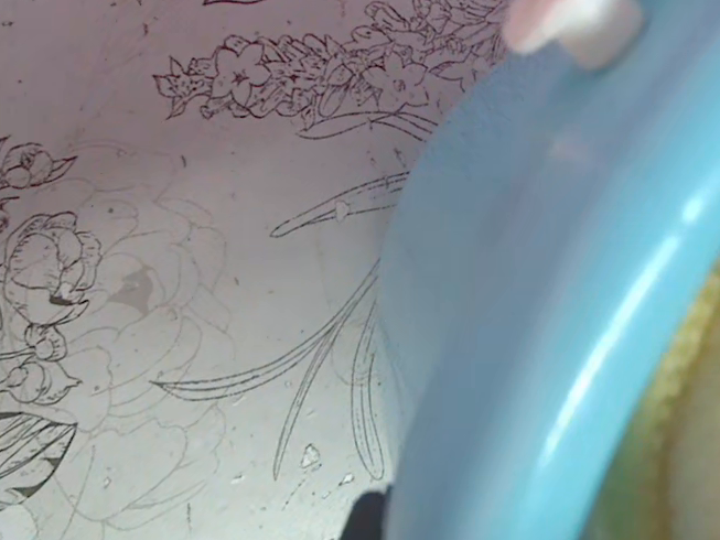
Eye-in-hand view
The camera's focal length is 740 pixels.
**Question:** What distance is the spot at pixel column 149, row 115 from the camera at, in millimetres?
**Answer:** The spot at pixel column 149, row 115 sits about 246 millimetres away.

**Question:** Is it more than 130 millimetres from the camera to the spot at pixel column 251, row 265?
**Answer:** Yes.

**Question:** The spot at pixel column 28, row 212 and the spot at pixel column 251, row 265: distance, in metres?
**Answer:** I'd say 0.070 metres.

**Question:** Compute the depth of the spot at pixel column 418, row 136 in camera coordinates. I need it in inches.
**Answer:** 10.1 inches or so.

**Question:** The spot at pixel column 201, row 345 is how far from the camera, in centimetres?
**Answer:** Approximately 25.3 centimetres.

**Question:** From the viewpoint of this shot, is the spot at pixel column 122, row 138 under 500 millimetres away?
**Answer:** Yes.

